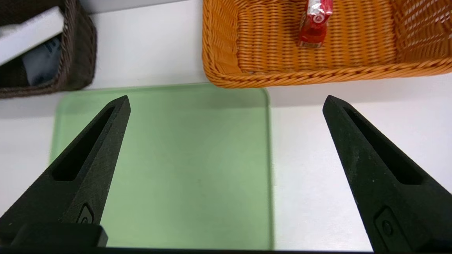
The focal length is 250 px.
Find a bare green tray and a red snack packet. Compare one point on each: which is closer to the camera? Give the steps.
Bare green tray: pixel (186, 160), depth ≈ 39.8 cm
Red snack packet: pixel (315, 11), depth ≈ 29.6 cm
Compare the depths: 29.6 < 39.8
Closer to the camera: red snack packet
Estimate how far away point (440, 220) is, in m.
0.061
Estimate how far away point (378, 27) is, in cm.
36.3
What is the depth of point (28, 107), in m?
0.500
